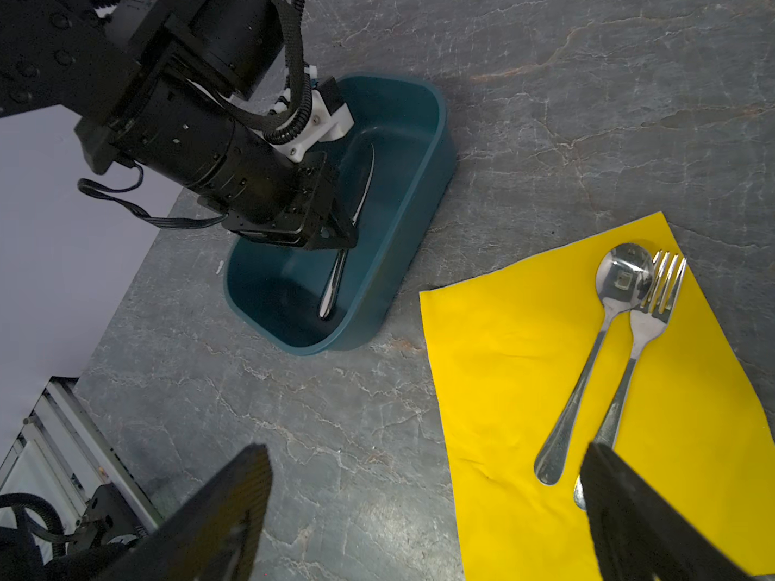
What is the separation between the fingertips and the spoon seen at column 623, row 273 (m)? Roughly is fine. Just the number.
0.21

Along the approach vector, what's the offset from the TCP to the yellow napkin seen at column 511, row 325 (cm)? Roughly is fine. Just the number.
17

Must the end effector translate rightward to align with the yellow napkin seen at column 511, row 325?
yes

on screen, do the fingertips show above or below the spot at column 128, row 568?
above

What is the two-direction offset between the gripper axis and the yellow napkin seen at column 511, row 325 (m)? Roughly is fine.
0.07 right, 0.09 down

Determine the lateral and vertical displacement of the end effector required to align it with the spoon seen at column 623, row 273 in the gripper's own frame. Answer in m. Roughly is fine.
0.14 right, 0.04 down

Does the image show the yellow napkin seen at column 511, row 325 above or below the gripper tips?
above

